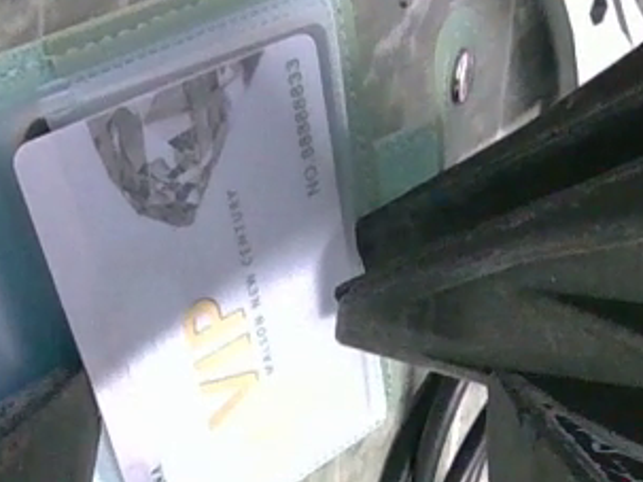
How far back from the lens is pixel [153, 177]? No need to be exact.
15 centimetres

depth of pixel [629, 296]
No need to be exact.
15 centimetres

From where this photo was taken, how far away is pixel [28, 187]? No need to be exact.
14 centimetres

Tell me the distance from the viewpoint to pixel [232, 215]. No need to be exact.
16 centimetres

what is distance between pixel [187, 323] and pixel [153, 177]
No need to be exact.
3 centimetres

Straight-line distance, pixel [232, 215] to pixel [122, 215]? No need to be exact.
2 centimetres

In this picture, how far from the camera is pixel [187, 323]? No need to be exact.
16 centimetres

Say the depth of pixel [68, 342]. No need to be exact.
15 centimetres

